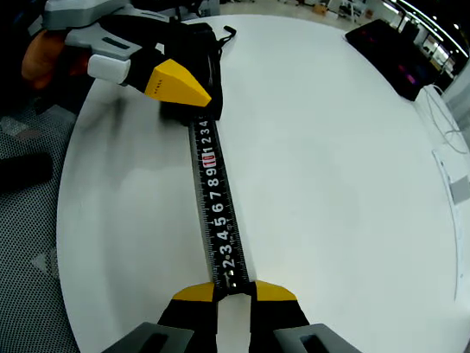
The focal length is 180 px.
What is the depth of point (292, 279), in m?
0.12
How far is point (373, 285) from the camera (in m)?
0.12
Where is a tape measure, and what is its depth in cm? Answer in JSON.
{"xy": [218, 219], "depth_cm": 12.0}
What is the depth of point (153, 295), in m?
0.12
